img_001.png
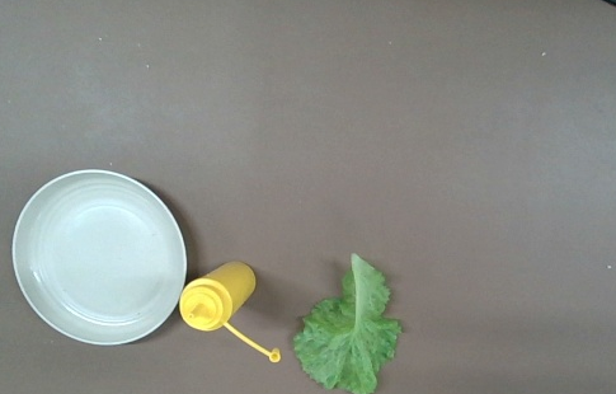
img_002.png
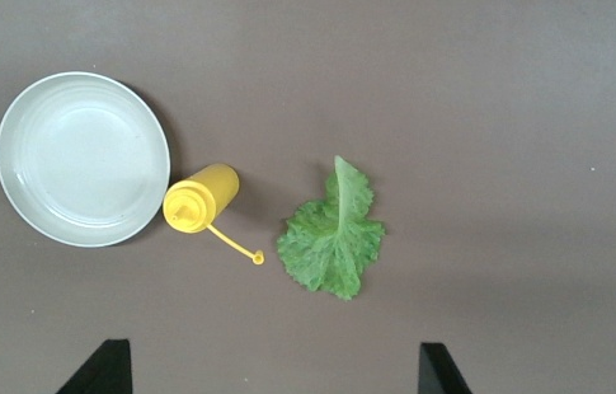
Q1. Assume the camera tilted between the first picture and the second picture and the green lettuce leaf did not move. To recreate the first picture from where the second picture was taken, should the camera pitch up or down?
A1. up

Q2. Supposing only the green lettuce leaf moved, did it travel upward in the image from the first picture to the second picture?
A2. yes

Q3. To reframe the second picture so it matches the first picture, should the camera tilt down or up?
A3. up

